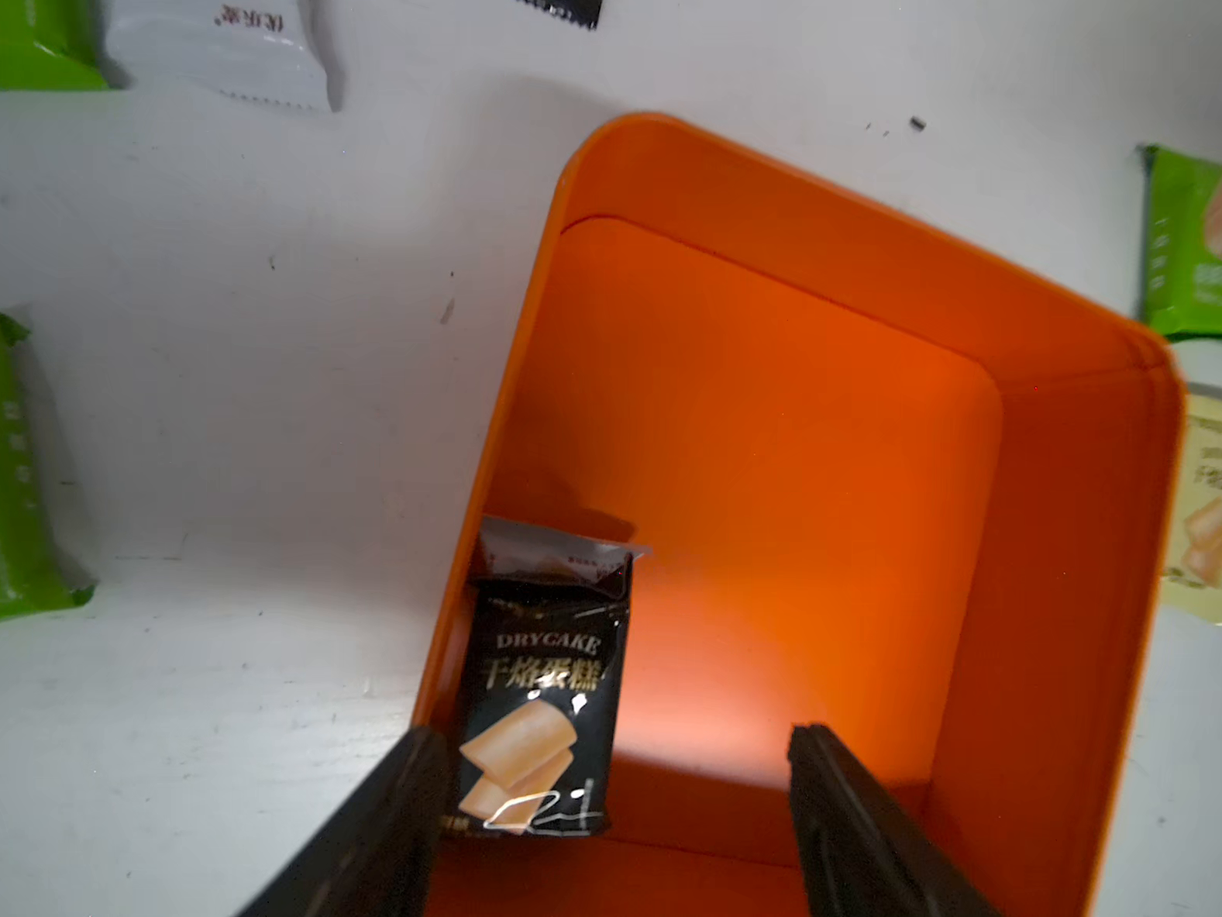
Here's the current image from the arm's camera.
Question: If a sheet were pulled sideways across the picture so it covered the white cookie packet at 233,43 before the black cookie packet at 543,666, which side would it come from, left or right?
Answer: left

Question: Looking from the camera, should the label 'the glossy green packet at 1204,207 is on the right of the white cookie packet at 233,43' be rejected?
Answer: no

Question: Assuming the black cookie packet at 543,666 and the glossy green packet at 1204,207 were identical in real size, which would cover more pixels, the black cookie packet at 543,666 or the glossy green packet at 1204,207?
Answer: the black cookie packet

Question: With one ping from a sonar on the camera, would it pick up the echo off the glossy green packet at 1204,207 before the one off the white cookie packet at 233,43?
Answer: no

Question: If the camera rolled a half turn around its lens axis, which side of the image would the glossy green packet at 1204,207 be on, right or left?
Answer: left

